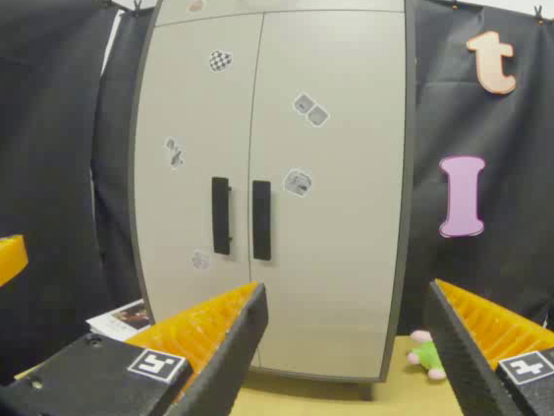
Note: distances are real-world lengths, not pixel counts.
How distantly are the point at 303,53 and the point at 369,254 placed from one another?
37.3cm

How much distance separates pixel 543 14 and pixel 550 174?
778 millimetres

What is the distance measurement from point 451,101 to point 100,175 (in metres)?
1.391

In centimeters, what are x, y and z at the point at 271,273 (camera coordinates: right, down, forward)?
(-1.2, 12.5, 51.8)

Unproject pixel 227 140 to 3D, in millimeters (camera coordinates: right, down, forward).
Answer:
(-84, -122, 500)

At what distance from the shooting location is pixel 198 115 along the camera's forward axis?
0.512m

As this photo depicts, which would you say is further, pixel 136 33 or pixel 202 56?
pixel 136 33

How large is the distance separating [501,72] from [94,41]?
5.263ft

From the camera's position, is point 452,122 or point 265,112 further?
point 452,122

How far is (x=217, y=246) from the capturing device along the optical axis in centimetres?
52.9

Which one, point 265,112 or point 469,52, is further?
point 469,52

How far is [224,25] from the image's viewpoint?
0.472 m

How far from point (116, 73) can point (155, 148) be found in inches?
36.05

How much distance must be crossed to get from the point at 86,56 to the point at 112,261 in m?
0.983

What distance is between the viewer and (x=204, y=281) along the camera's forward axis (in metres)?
0.564

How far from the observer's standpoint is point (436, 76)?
2.685ft

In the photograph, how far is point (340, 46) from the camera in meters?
0.420

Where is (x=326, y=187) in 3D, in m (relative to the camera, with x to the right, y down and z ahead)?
(0.074, -0.035, 0.465)

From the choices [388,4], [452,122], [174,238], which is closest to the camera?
[388,4]

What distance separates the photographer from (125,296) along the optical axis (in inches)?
50.69

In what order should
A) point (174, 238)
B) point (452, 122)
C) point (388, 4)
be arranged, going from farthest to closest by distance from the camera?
point (452, 122) → point (174, 238) → point (388, 4)

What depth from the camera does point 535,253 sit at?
78.2cm

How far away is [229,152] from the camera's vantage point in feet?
1.650
